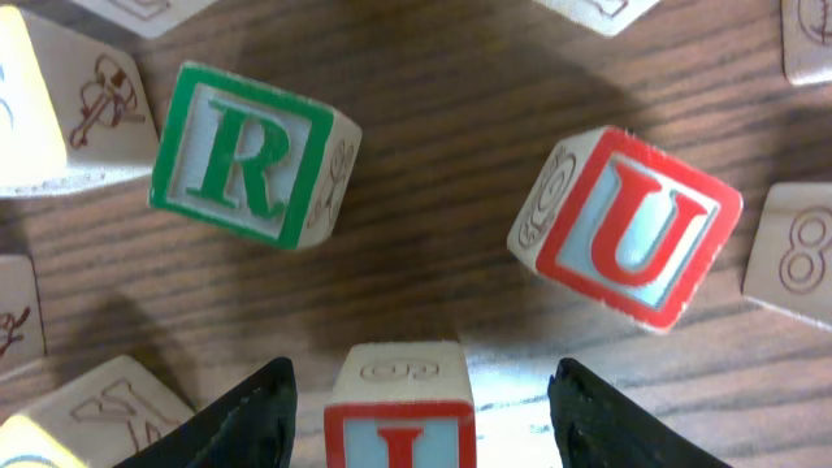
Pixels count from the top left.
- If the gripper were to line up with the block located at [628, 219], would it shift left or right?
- Right.
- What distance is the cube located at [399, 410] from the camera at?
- 78 mm.
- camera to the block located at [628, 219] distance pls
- 77 mm.
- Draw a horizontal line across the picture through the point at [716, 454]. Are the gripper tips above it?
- Yes.
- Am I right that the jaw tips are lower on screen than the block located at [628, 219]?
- Yes.
